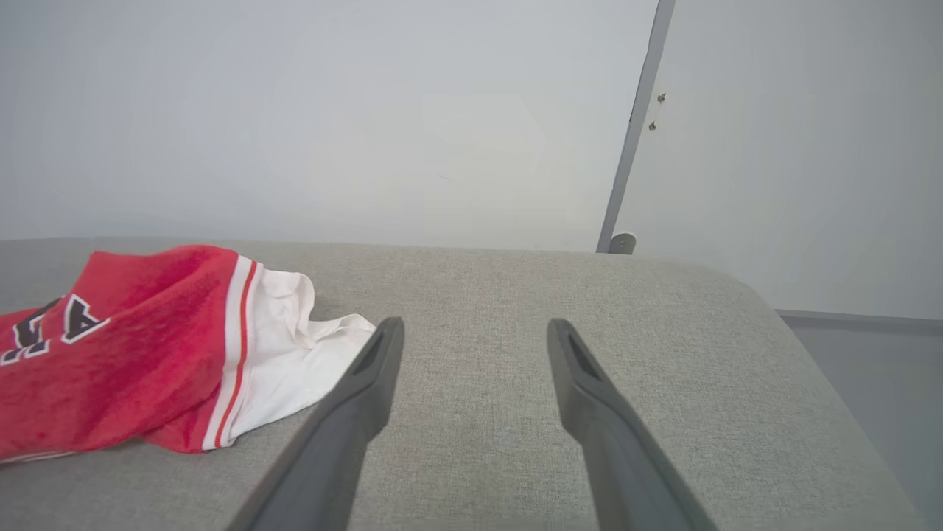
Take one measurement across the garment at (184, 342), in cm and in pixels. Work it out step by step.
Real size ≈ 13.3 cm
Endpoints: (179, 247), (190, 452)
Size in pixels = √((190 − 179)² + (452 − 247)²) = 205 px
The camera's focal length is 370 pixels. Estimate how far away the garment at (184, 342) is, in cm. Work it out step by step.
Depth = focal length × real size / size in pixels = 370 × 13.3 / 205 = 24.0 cm
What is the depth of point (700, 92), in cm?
49.8
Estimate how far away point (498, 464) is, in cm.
22.6
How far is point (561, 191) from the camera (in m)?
0.54
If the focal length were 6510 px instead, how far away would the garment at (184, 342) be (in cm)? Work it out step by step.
Depth = focal length × real size / size in pixels = 6510 × 13.3 / 205 = 422.4 cm
